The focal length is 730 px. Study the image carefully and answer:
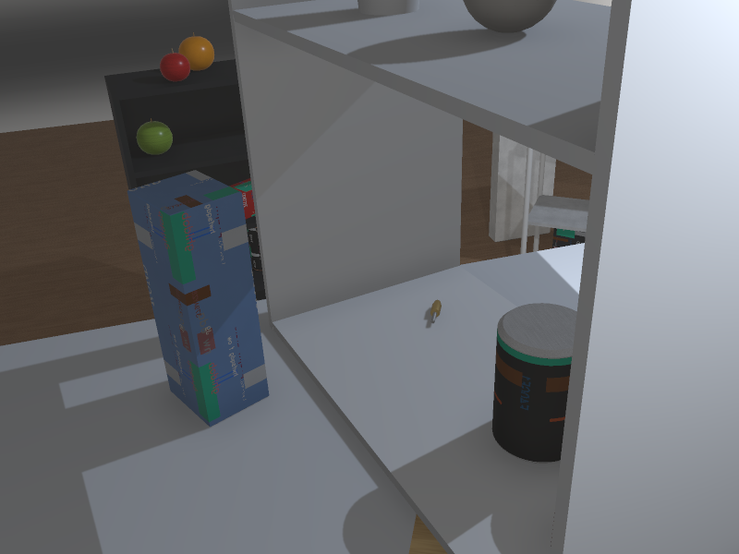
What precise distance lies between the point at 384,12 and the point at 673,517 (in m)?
0.41

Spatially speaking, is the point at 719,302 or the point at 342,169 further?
the point at 342,169

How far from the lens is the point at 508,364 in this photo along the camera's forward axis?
0.56 meters

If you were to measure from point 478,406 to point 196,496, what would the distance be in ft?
0.83

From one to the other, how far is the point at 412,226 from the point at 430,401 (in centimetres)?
23.5

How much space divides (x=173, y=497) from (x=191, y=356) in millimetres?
116

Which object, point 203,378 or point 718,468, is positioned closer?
point 718,468

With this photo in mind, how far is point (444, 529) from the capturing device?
0.53m

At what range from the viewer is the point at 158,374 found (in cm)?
73.1

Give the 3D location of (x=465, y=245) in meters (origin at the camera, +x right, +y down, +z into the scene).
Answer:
(0.377, -0.126, 2.892)

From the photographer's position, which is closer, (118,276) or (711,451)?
(711,451)

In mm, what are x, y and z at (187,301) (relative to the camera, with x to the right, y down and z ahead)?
(-147, 20, 593)

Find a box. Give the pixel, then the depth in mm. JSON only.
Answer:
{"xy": [201, 292], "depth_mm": 600}

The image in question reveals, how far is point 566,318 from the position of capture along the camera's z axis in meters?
0.57

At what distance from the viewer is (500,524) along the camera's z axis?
534 mm

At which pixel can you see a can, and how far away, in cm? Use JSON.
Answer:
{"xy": [533, 380], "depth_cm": 54.5}

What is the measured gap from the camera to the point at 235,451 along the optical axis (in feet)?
2.06

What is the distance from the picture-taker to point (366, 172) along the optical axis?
2.513 ft

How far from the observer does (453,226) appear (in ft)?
2.80
